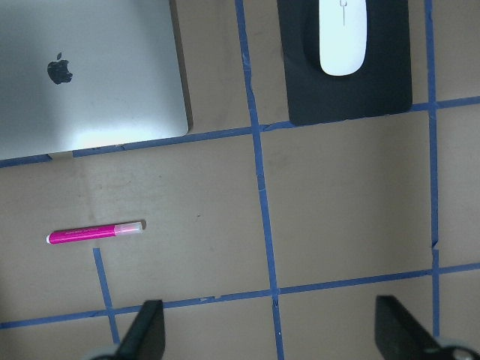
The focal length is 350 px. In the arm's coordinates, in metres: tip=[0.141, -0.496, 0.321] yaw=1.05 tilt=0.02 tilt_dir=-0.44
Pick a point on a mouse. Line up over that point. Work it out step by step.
Mouse: pixel (342, 18)
Going straight down, the gripper lands at: (250, 192)
Error right in the picture ≈ 0.112 m
Error up in the picture ≈ 0.214 m
Picture right, in the arm's axes = (cos(yaw), sin(yaw)) = (cos(1.05), sin(1.05)) = (0.498, 0.867)
Picture up, in the arm's axes = (-sin(yaw), cos(yaw)) = (-0.867, 0.498)
Move = error right · picture right + error up · picture up = 0.112 · (0.498, 0.867) + 0.214 · (-0.867, 0.498) = (-0.130, 0.204) m
New position = tip + move = (0.141, -0.496) + (-0.130, 0.204) = (0.011, -0.292) m
Length of the move = √((-0.130)² + 0.204²) = 0.242 m
Lined up before the move (within 0.02 m)? 0.242 ≥ 0.02, so no
